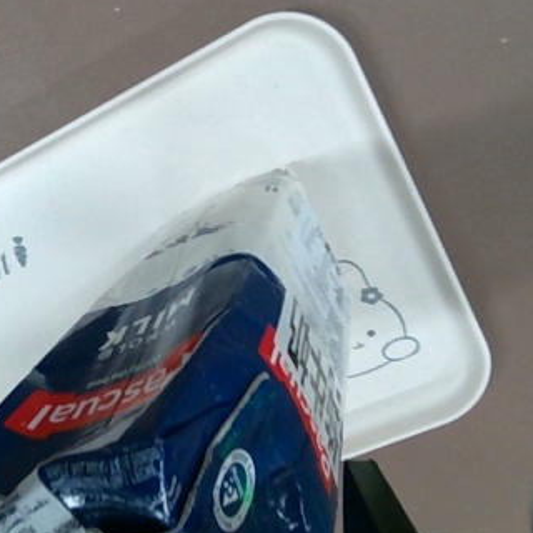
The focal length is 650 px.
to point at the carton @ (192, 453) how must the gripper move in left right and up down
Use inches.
0.4 to the right, 0.8 up

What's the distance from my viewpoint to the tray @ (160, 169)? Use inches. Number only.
12.4

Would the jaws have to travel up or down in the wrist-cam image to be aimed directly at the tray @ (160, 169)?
up

